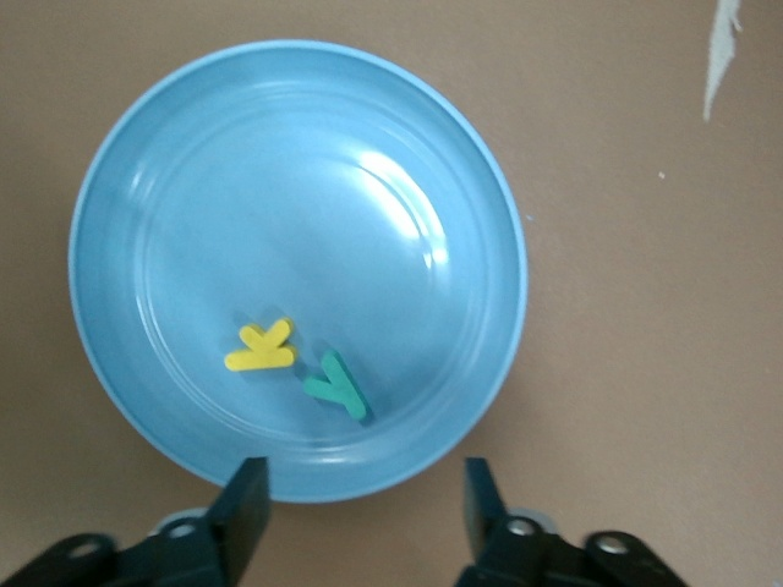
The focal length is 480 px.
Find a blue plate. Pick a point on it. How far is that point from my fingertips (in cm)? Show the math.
Where the fingertips would meet: pixel (365, 478), depth ≈ 16.4 cm
Blue plate: pixel (184, 184), depth ≈ 21.1 cm
Ahead = object depth − fingertip depth = 21.1 − 16.4 = 4.7 cm
Right of the fingertips ≈ -8.4 cm
Down from the fingertips ≈ -11.4 cm
Straight-line distance = √(ahead² + right² + down²) = √(4.7² + (-8.4)² + (-11.4)²) = 14.9 cm
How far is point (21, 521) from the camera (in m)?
0.252
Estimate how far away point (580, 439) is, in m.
0.234
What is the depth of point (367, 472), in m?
0.215
